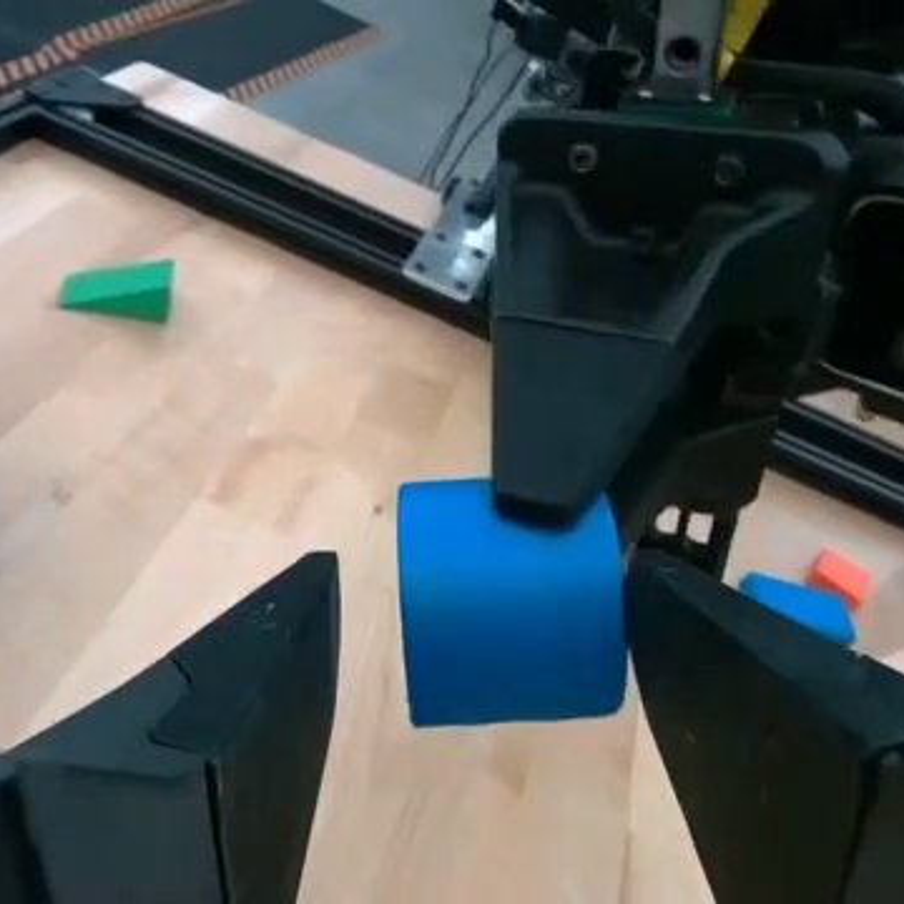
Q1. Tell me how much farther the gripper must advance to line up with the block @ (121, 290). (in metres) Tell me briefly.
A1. Looking down the gripper's axis, the fingertips are behind the block @ (121, 290) by 0.368 metres.

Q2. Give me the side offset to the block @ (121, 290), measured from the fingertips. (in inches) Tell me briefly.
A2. The left/right displacement of the block @ (121, 290) relative to the tool tip is 6.7 inches left.

